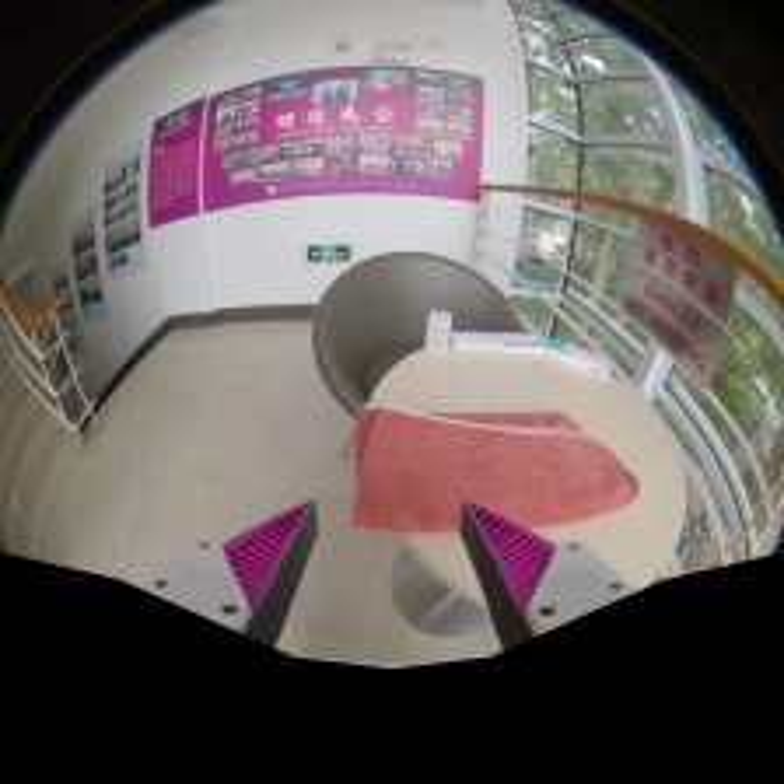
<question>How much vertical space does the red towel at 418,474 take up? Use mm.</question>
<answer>Around 25 mm.</answer>
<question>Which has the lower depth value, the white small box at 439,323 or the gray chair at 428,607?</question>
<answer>The white small box.</answer>
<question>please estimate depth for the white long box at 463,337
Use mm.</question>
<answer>Around 618 mm.</answer>
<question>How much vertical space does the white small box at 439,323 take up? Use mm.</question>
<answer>Around 76 mm.</answer>
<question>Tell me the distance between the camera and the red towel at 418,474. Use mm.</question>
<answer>Around 339 mm.</answer>
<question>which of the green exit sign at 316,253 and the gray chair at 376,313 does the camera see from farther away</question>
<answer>The green exit sign.</answer>
